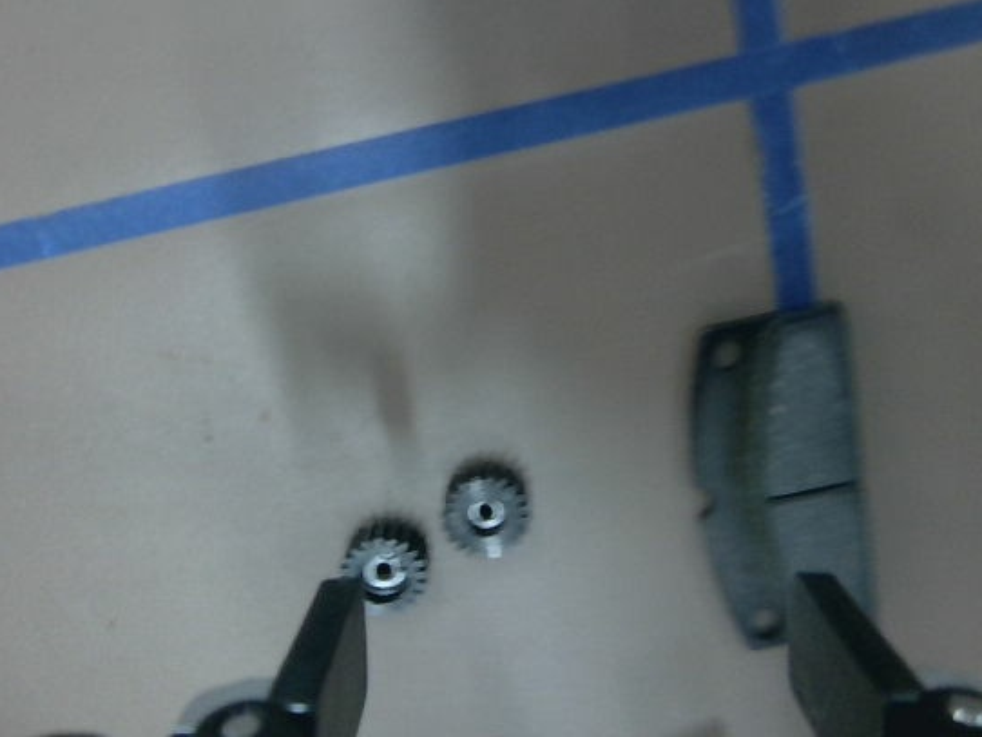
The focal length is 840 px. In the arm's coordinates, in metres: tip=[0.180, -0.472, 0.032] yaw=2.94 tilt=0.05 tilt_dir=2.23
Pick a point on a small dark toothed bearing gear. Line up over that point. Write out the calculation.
Small dark toothed bearing gear: at (486, 511)
Going straight down, the gripper lands at: (552, 508)
Gap right in the image ≈ -0.016 m
Gap up in the image ≈ 0.001 m
Image right, in the arm's axes = (cos(yaw), sin(yaw)) = (cos(2.94), sin(2.94)) = (-0.980, 0.200)
Image up, in the arm's axes = (-sin(yaw), cos(yaw)) = (-0.200, -0.980)
Move = gap right × image right + gap up × image up = -0.016 × (-0.980, 0.200) + 0.001 × (-0.200, -0.980) = (0.015, -0.004) m
Goal = tip + move = (0.180, -0.472) + (0.015, -0.004) = (0.195, -0.476) m
Distance to move = √(0.015² + (-0.004)²) = 0.016 m
Already lined up (within 0.02 m)? 0.016 < 0.02, so yes
